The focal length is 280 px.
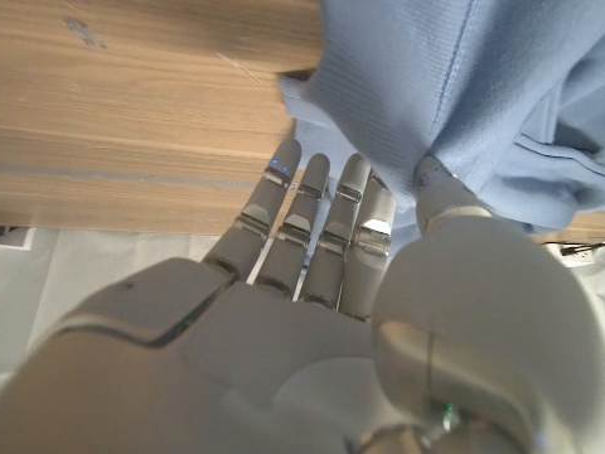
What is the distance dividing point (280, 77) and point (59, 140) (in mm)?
267

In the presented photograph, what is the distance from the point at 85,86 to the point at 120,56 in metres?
0.06

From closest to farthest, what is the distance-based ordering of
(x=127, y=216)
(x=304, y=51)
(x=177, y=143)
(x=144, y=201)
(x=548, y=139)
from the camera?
(x=304, y=51) < (x=548, y=139) < (x=177, y=143) < (x=144, y=201) < (x=127, y=216)

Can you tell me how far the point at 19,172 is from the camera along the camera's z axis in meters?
0.41

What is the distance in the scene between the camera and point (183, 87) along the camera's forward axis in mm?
259

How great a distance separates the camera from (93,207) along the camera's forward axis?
52.5 centimetres

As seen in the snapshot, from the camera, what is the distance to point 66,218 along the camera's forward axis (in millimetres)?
576

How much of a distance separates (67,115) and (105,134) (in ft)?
0.10

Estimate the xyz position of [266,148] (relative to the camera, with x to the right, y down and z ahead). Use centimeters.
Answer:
(-3.9, -8.4, 33.6)

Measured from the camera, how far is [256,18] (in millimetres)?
198

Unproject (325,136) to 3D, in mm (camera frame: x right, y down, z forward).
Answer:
(24, -81, 275)

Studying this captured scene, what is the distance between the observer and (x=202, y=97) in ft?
0.88

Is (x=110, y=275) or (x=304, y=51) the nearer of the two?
(x=304, y=51)

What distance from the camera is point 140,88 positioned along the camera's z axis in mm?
264

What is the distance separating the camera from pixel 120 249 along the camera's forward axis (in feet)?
2.12

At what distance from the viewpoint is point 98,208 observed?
530 mm

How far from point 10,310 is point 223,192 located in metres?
0.49

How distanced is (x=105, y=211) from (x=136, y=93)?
345 millimetres

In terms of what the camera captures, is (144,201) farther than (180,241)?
No

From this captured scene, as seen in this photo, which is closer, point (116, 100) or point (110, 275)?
point (116, 100)

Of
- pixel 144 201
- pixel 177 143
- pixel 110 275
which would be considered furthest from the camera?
pixel 110 275

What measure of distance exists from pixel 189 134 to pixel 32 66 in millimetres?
116

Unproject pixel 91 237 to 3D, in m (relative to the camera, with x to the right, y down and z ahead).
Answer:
(-0.436, 0.022, 0.647)
